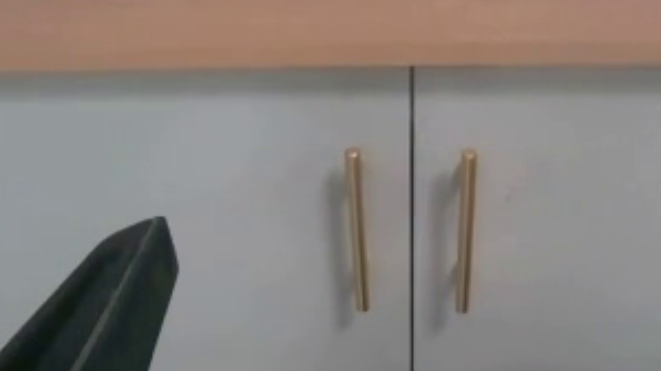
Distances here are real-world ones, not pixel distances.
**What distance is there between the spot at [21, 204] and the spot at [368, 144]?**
That's roughly 27.5 cm.

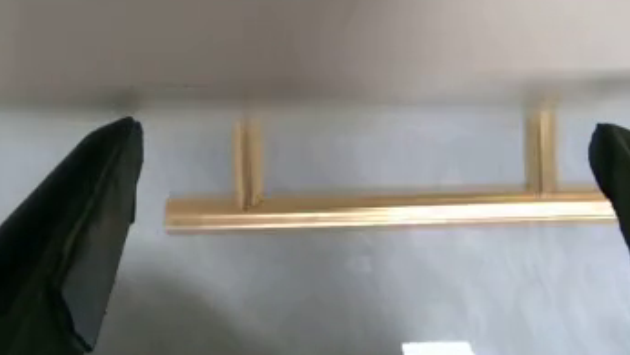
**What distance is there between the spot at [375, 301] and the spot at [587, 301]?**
That's roughly 9.6 cm.

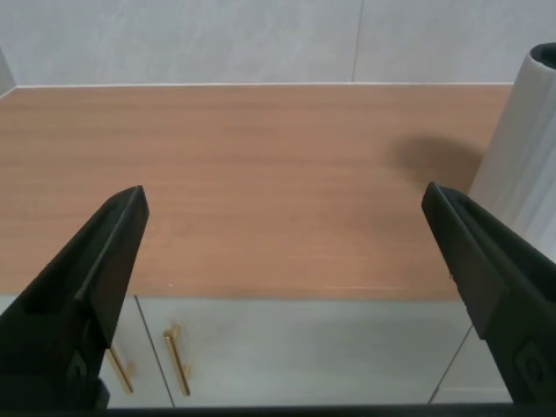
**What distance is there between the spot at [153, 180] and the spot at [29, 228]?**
That's roughly 16.4 cm.

